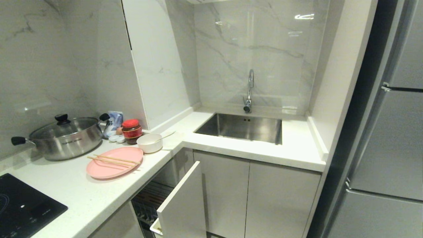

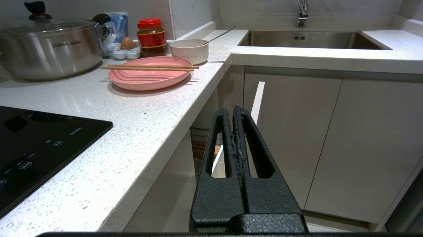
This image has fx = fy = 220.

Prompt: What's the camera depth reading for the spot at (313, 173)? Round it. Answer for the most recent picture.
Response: 92 centimeters.

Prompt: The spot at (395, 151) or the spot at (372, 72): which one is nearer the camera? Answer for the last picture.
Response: The spot at (372, 72).

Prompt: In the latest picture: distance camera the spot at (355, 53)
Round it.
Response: 65 centimeters.

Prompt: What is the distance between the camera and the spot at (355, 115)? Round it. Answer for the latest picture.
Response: 73 centimeters.

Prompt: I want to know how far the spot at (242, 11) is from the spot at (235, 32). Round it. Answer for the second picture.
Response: 23 centimeters.

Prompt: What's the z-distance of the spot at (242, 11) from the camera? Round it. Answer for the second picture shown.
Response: 119 centimeters.

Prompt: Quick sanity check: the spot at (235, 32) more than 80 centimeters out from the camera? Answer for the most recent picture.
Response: Yep.

